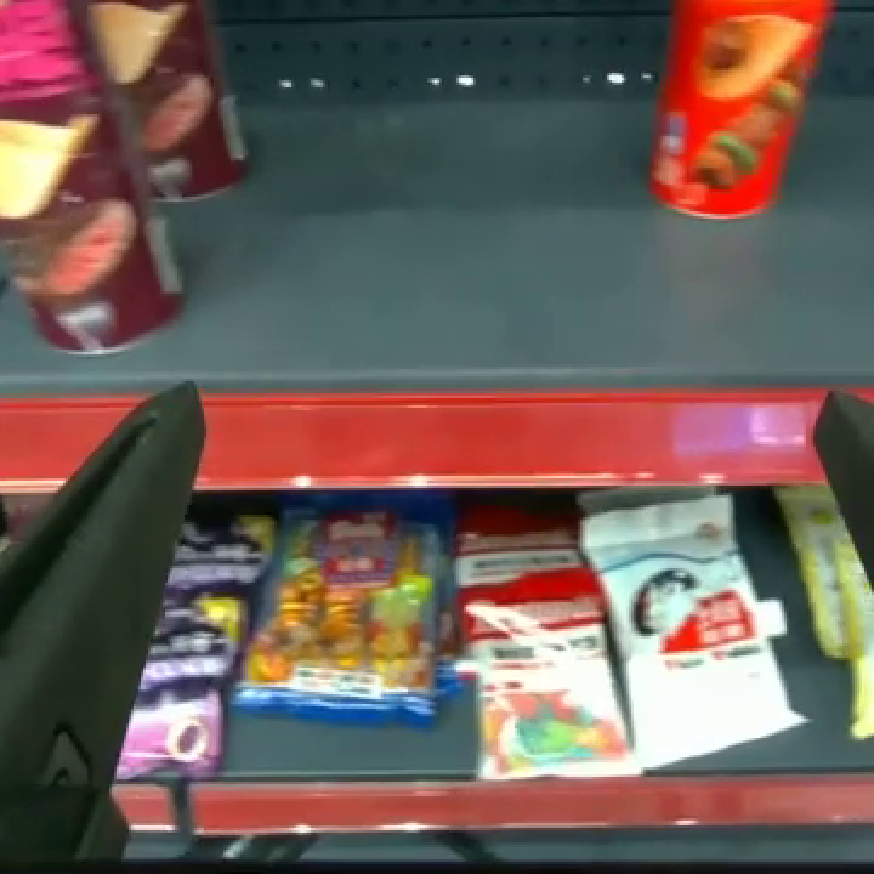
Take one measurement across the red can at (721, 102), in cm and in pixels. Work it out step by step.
Physical size: about 6.5 cm
Edges: (664, 94), (798, 113)
Size in pixels = sqrt((798 - 664)^2 + (113 - 94)^2) = 135 px
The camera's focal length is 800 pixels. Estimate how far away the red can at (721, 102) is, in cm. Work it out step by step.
Distance from the camera = focal length * physical size / size in pixels = 800 * 6.5 / 135 = 38.5 cm
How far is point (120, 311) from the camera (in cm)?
33.0
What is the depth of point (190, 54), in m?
0.392
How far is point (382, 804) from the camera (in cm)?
62.8
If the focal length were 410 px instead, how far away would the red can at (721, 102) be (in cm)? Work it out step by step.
Distance from the camera = focal length * physical size / size in pixels = 410 * 6.5 / 135 = 19.7 cm
